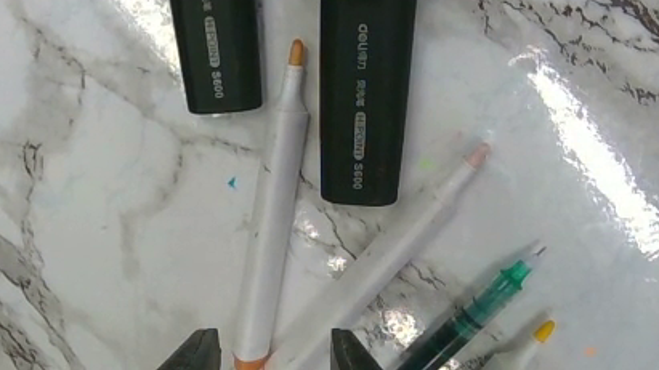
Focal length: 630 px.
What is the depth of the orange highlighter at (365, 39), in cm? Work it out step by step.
Actual span ≈ 2.6 cm
Edges: (321, 39), (413, 40)
Span in the image = √((413 − 321)² + (40 − 39)²) = 92 px
Depth = focal length × actual span / span in the image = 630 × 2.6 / 92 = 17.8 cm
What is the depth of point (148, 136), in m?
0.212
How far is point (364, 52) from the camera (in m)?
0.176
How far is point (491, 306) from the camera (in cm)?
19.8
